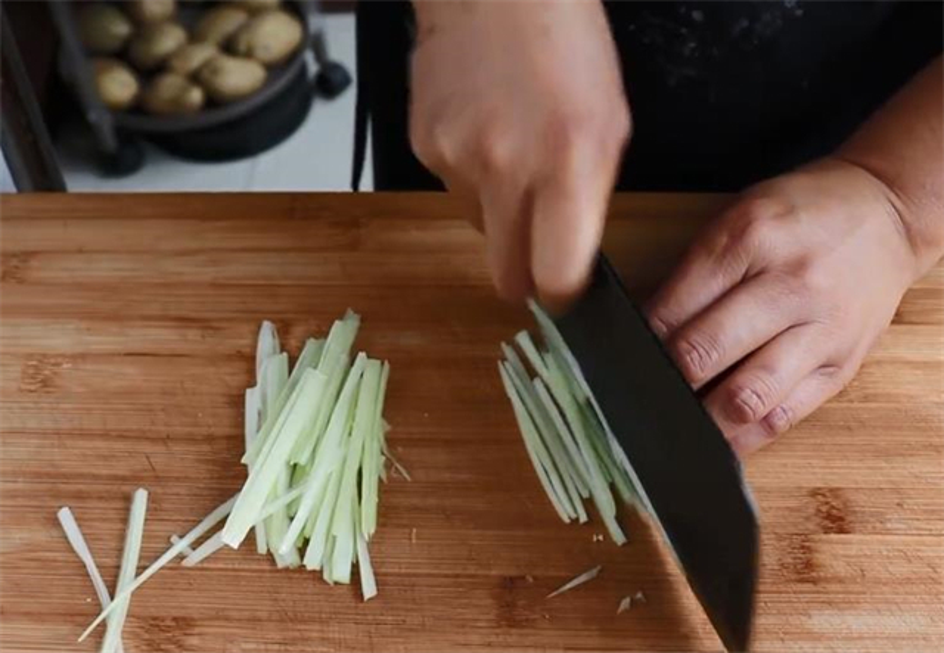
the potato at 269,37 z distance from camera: 60.2 inches.
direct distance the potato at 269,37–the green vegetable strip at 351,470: 29.4 inches.
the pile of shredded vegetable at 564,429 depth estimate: 33.6 inches.
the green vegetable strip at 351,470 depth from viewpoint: 33.2 inches.
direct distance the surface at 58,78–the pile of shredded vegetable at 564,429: 33.8 inches.
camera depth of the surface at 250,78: 59.6 inches.
